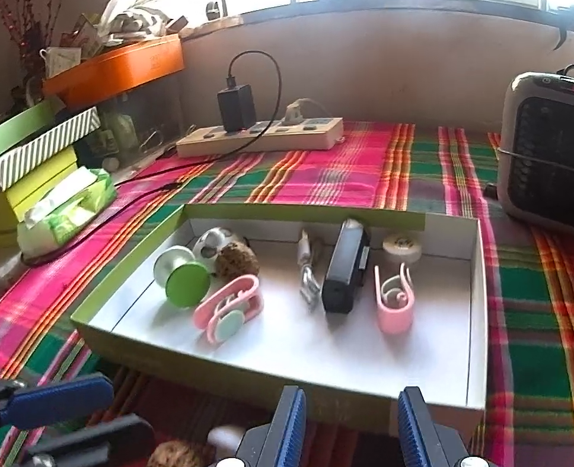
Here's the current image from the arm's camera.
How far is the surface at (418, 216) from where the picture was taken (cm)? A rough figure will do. 24 cm
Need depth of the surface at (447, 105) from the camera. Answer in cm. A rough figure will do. 53 cm
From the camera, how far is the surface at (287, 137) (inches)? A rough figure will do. 19 in
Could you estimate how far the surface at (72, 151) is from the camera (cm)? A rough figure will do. 51 cm
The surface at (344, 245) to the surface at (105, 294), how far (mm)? 167 mm
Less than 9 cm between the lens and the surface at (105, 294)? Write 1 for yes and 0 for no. 0
